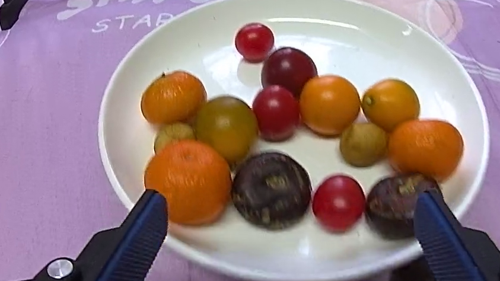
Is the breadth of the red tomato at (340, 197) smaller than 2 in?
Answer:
Yes.
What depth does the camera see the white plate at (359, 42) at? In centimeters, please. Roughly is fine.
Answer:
31 cm.
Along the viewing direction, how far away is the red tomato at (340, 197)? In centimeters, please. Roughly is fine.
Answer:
18 cm.
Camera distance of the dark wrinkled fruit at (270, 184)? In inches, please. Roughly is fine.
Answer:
7 in.
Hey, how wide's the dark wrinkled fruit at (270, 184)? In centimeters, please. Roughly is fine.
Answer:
4 cm.
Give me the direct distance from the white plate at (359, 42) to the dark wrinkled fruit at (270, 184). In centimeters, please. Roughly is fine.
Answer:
17 cm.
